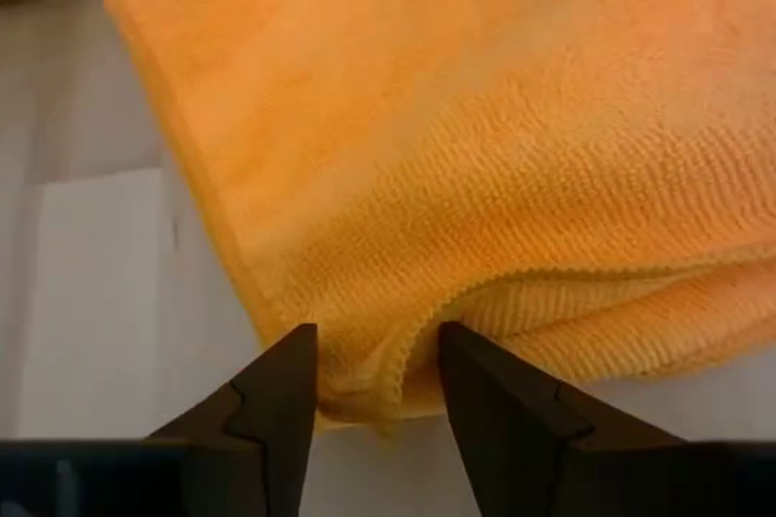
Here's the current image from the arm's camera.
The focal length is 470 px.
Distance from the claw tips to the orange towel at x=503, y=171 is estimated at 46mm.
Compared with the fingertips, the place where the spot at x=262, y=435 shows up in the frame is lower.
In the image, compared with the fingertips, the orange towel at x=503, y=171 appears higher.
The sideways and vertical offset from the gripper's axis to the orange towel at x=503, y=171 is 24mm to the right and 38mm up.
